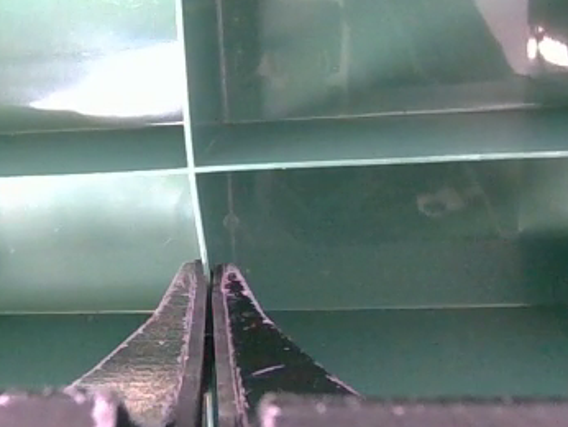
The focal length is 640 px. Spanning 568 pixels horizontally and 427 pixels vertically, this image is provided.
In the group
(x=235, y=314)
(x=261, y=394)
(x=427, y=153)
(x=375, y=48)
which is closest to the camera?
(x=261, y=394)

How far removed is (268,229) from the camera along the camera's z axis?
207mm

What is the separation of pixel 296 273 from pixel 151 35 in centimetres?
8.8

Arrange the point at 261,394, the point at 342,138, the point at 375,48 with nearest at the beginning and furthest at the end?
the point at 261,394, the point at 342,138, the point at 375,48

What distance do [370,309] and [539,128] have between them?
0.267ft

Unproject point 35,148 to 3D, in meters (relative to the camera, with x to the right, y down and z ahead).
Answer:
(-0.070, -0.018, 0.174)

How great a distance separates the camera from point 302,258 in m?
0.21

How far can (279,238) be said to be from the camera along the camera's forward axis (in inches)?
8.20

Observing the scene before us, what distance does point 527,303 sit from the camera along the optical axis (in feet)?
0.70

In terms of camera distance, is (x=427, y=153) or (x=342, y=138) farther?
(x=342, y=138)

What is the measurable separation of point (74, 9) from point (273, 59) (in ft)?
0.21

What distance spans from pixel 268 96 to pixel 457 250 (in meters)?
0.08

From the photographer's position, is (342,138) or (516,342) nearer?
(342,138)

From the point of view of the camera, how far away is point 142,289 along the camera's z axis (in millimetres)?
215

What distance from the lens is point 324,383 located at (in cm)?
8.0

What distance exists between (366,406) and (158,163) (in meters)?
0.12

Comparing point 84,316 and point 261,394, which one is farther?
point 84,316

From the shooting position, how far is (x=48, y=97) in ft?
0.65

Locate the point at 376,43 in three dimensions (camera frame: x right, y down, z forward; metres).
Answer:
(0.027, -0.050, 0.193)

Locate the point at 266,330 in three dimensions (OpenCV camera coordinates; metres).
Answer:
(-0.003, 0.018, 0.100)

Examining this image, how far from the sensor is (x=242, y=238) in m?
0.21

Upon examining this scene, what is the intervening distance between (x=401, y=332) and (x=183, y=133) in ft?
0.29

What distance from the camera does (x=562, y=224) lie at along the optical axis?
207mm
